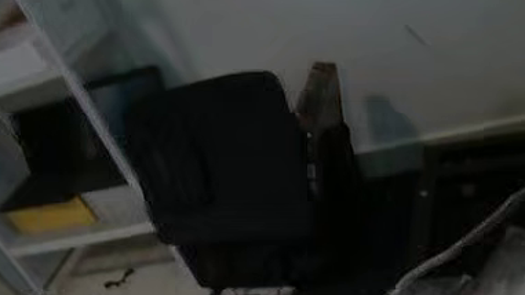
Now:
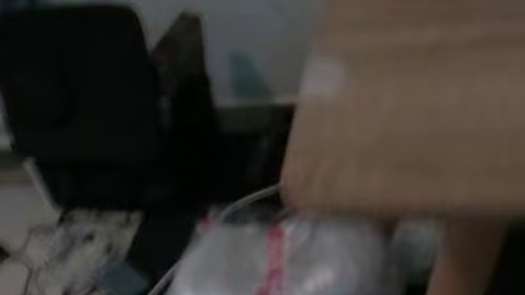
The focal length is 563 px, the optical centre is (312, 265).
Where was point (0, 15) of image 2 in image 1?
[132, 102]
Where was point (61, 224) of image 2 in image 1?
out of view
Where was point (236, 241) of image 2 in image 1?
out of view
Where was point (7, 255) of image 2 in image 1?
out of view
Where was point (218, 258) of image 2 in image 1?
out of view
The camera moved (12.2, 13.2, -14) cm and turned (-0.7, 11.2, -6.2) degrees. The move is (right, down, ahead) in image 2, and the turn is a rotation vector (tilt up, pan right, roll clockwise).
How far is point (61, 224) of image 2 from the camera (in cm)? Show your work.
Match in image 1: out of view, so can't triangulate
Depth ≈ 131.0 cm
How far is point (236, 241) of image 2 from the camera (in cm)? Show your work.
Match in image 1: out of view, so can't triangulate
Depth ≈ 93.3 cm
